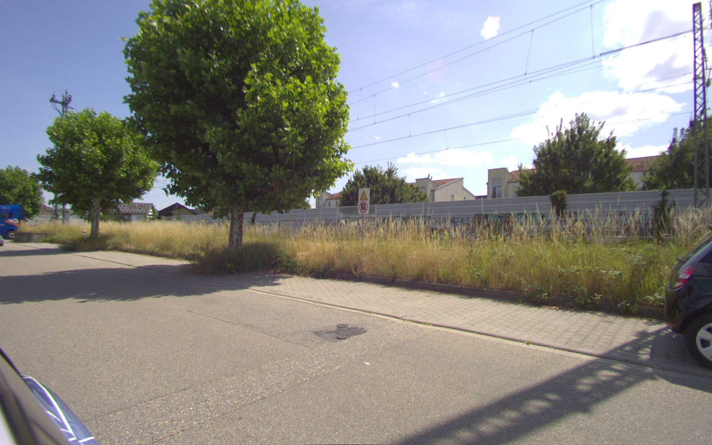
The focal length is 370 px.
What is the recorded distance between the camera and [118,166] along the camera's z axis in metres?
23.1

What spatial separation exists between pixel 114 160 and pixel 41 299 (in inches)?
735

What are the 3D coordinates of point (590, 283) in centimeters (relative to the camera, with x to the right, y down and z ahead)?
(434, 110, 669)

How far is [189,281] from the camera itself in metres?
10.6

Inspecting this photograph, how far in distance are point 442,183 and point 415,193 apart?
645 inches

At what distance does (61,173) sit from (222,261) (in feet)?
56.9

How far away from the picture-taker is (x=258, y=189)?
12047 millimetres

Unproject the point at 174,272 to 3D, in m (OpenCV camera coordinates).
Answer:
(-6.01, 1.71, 12.66)

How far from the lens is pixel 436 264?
8.70m

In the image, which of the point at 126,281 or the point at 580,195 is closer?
the point at 126,281

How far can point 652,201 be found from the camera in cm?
2062

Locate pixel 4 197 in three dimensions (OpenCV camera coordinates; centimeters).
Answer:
(-4274, -283, 4565)

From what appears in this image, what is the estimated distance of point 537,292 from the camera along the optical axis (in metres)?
7.13

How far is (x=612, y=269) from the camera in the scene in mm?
6813

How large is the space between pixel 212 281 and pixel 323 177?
4324mm

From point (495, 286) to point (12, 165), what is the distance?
62.1 m

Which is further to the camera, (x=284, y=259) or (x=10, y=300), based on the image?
(x=284, y=259)

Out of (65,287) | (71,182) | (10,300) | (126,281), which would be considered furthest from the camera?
(71,182)

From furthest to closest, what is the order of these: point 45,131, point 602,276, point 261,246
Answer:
point 45,131 → point 261,246 → point 602,276

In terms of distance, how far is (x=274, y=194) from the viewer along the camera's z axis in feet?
36.9

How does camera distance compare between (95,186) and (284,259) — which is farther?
(95,186)

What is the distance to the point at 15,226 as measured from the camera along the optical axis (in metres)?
41.7

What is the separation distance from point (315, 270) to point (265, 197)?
263cm
